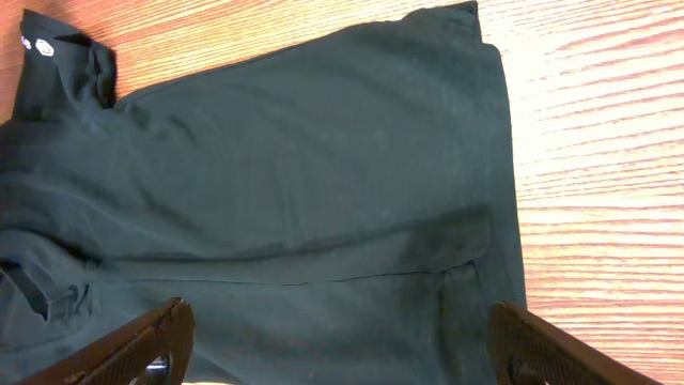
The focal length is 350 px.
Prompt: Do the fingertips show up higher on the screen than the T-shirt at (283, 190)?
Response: no

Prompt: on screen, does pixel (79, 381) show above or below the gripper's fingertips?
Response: below

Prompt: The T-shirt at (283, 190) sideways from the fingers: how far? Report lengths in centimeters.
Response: 5.2cm left

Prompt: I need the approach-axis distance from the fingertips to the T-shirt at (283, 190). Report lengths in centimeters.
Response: 21.7cm

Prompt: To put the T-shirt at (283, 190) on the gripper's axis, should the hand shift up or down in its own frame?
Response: down

